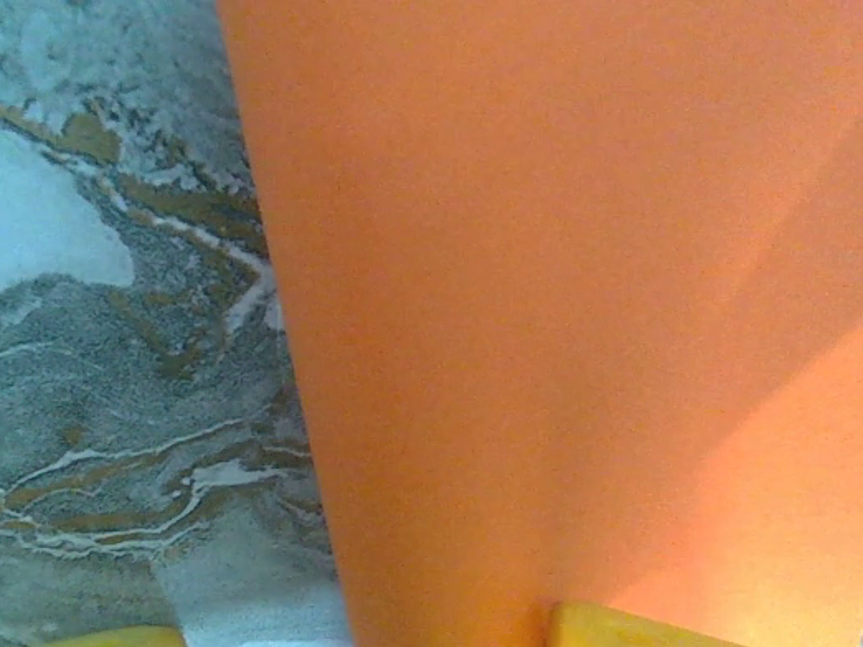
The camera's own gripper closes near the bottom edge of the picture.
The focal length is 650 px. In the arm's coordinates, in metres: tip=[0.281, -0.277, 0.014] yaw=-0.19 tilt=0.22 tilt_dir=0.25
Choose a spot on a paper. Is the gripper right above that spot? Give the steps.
Paper: pixel (551, 297)
Spot straight below the gripper: (351, 638)
Gap right in the picture ~ 0.024 m
Gap up in the picture ~ 0.048 m
Picture right, in the arm's axes = (cos(yaw), sin(yaw)) = (cos(-0.19), sin(-0.19)) = (0.982, -0.189)
Picture up, in the arm's axes = (-sin(yaw), cos(yaw)) = (0.189, 0.982)
Move = gap right * picture right + gap up * picture up = 0.024 * (0.982, -0.189) + 0.048 * (0.189, 0.982) = (0.033, 0.043) m
Goal = tip + move = (0.281, -0.277) + (0.033, 0.043) = (0.314, -0.234) m
Length of the move = sqrt(0.033**2 + 0.043**2) = 0.054 m
Lined up (within 0.02 m)? 0.054 >= 0.02, so no
